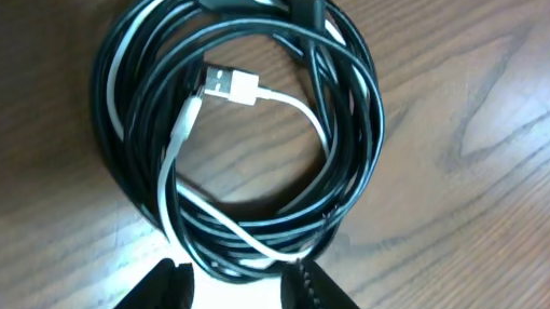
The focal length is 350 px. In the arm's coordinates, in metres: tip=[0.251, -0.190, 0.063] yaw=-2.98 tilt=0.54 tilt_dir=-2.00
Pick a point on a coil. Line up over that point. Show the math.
Coil: at (242, 122)
Going straight down, the gripper lands at: (194, 233)
Error right in the image: about 0.027 m
Error up in the image: about 0.049 m
Image right, in the arm's axes = (cos(yaw), sin(yaw)) = (cos(-2.98), sin(-2.98)) = (-0.987, -0.161)
Image up, in the arm's axes = (-sin(yaw), cos(yaw)) = (0.161, -0.987)
Move = error right * image right + error up * image up = 0.027 * (-0.987, -0.161) + 0.049 * (0.161, -0.987) = (-0.019, -0.053) m
New position = tip + move = (0.251, -0.190) + (-0.019, -0.053) = (0.232, -0.243) m
Length of the move = sqrt((-0.019)^2 + (-0.053)^2) = 0.056 m
Lined up before moving (within 0.02 m)? 0.056 >= 0.02, so no
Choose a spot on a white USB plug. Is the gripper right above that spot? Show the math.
White USB plug: at (231, 83)
Going straight down, the gripper lands at: (194, 233)
Error right in the image: about 0.019 m
Error up in the image: about 0.067 m
Image right, in the arm's axes = (cos(yaw), sin(yaw)) = (cos(-2.98), sin(-2.98)) = (-0.987, -0.161)
Image up, in the arm's axes = (-sin(yaw), cos(yaw)) = (0.161, -0.987)
Move = error right * image right + error up * image up = 0.019 * (-0.987, -0.161) + 0.067 * (0.161, -0.987) = (-0.008, -0.069) m
New position = tip + move = (0.251, -0.190) + (-0.008, -0.069) = (0.243, -0.259) m
Length of the move = sqrt((-0.008)^2 + (-0.069)^2) = 0.069 m
Lined up (within 0.02 m)? 0.069 >= 0.02, so no
